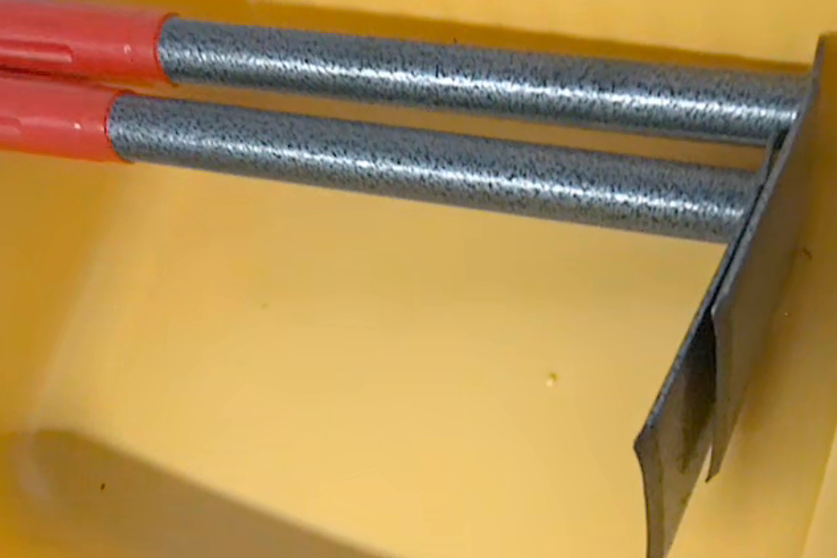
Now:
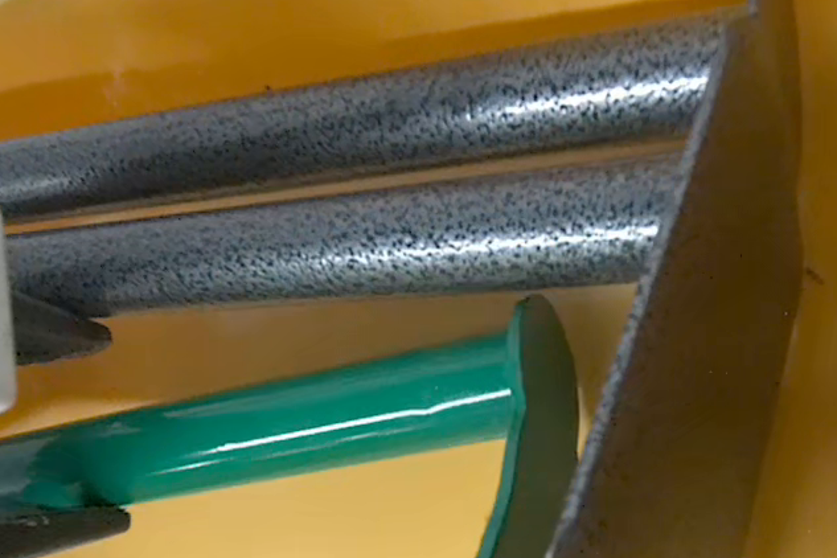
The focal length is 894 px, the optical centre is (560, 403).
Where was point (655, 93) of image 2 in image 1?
[737, 116]
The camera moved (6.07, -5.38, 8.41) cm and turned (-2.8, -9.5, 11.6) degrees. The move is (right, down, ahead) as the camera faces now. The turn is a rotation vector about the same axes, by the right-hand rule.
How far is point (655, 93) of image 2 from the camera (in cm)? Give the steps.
Match in image 1: (737, 116)
Lens distortion: small, but non-square pixels can throw off triangulation
Depth by eye ≈ 16.8 cm
